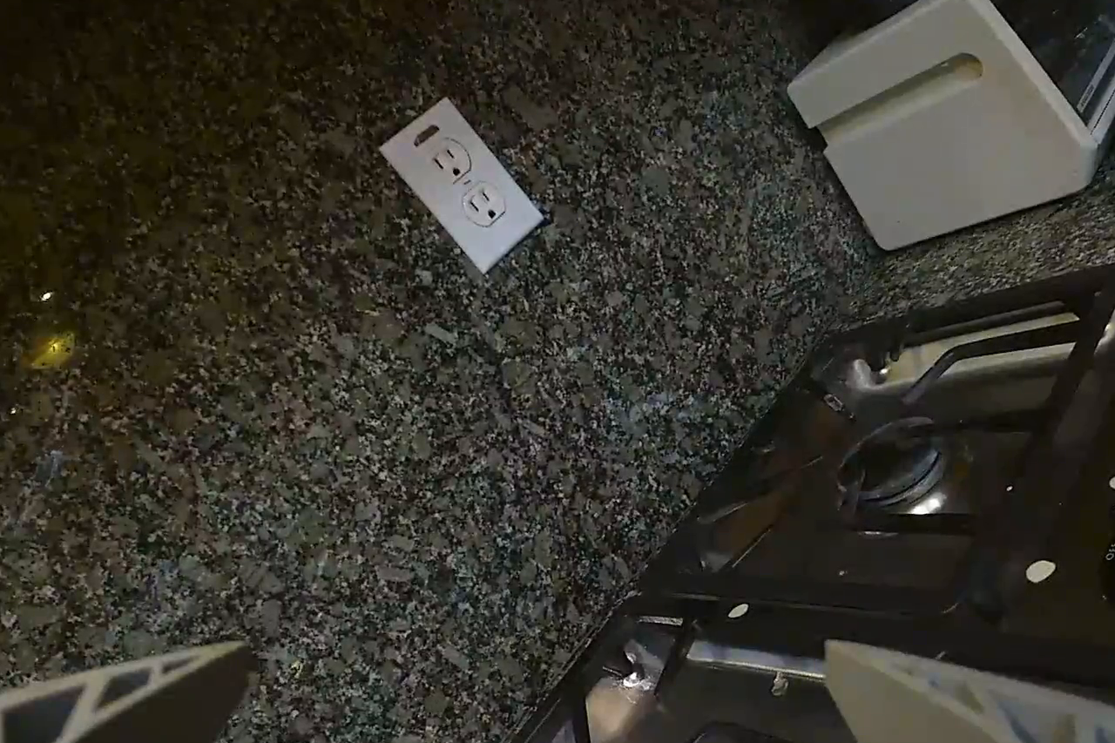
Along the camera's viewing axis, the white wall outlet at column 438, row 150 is 23 inches out.
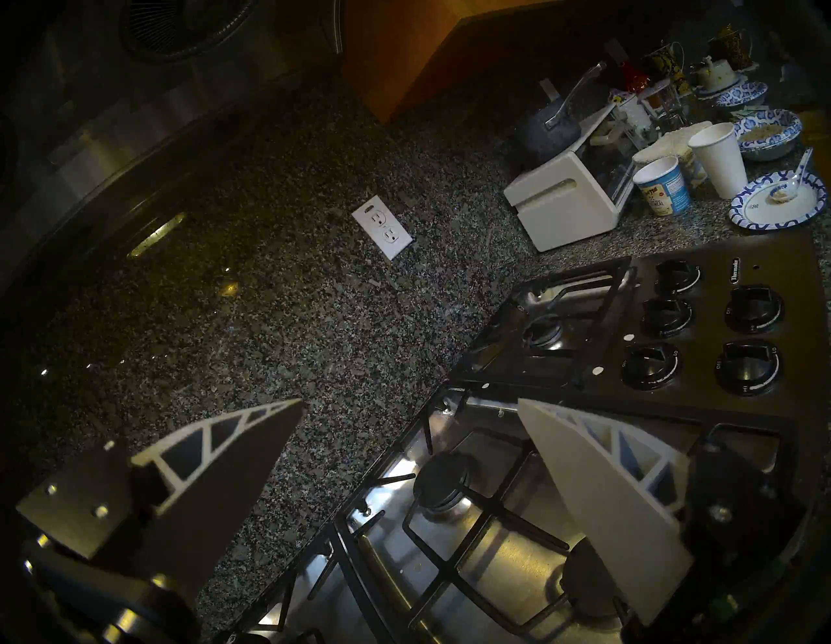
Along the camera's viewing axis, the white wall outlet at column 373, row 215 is 23 inches out.
